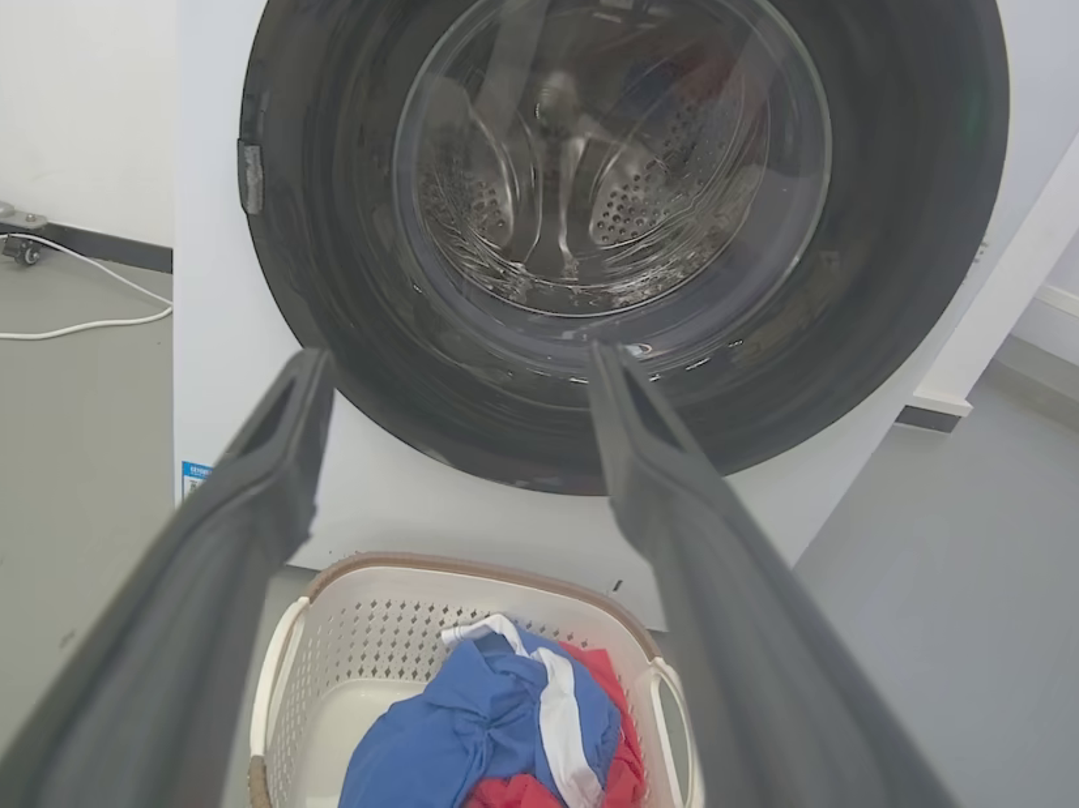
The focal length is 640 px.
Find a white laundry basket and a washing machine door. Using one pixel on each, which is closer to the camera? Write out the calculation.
White laundry basket: pixel (363, 653), depth ≈ 57.6 cm
Washing machine door: pixel (913, 196), depth ≈ 41.3 cm
Depths: 41.3 < 57.6
Closer: washing machine door
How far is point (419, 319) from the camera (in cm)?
49.5
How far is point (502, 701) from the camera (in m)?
0.489
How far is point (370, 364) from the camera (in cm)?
48.9
